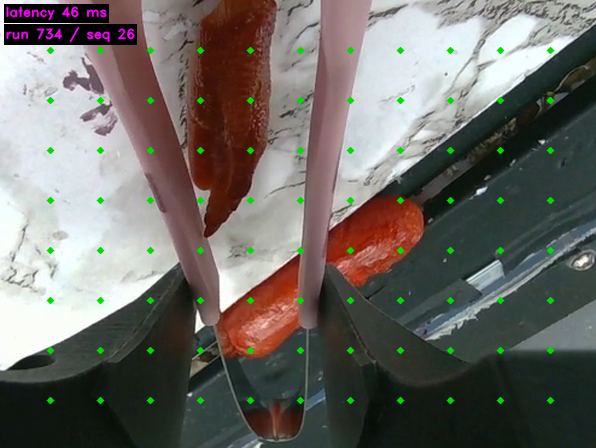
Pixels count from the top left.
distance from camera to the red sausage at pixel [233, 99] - 4.2 inches
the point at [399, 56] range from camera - 5.1 inches
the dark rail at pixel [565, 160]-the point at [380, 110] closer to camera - The point at [380, 110]
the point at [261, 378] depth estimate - 9.2 inches
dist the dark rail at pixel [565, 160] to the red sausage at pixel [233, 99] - 5.2 inches
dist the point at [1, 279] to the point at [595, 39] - 8.1 inches
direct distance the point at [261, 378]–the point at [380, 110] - 5.9 inches
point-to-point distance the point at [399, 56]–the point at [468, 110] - 1.3 inches
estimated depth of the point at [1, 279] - 6.0 inches
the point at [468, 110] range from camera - 5.9 inches
